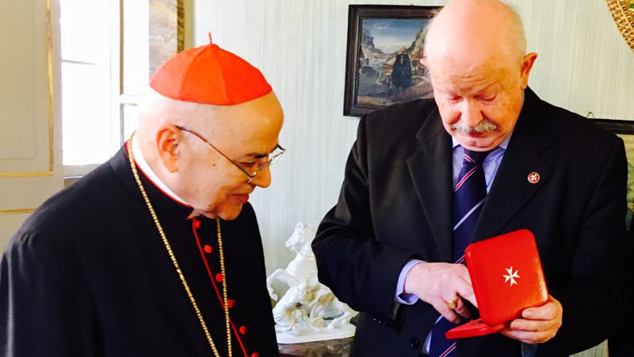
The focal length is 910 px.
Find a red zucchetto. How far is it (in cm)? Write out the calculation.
Pixel: (208, 77)
Edge pixels: (154, 74), (270, 86)
Apparent size = sqrt((270 - 154)^2 + (86 - 74)^2) = 117 px
Physical size: about 14.9 cm
Distance from the camera = focal length * physical size / apparent size = 910 * 14.9 / 117 = 115.9 cm
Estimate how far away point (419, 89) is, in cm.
239.2
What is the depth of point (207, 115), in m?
1.137
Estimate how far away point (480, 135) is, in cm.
135.8
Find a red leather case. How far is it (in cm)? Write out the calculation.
Pixel: (502, 282)
Edge pixels: (478, 335), (526, 230)
Apparent size = sqrt((526 - 478)^2 + (335 - 230)^2) = 115 px
Physical size: about 14.9 cm
Distance from the camera = focal length * physical size / apparent size = 910 * 14.9 / 115 = 117.9 cm
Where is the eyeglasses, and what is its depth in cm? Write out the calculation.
Pixel: (242, 169)
Edge pixels: (174, 125), (272, 164)
Apparent size = sqrt((272 - 174)^2 + (164 - 125)^2) = 105 px
Physical size: about 14.4 cm
Distance from the camera = focal length * physical size / apparent size = 910 * 14.4 / 105 = 124.8 cm
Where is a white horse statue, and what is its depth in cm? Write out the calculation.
Pixel: (306, 297)
Edge pixels: (295, 228), (318, 340)
Apparent size = sqrt((318 - 295)^2 + (340 - 228)^2) = 114 px
Physical size: about 27.9 cm
Distance from the camera = focal length * physical size / apparent size = 910 * 27.9 / 114 = 222.7 cm
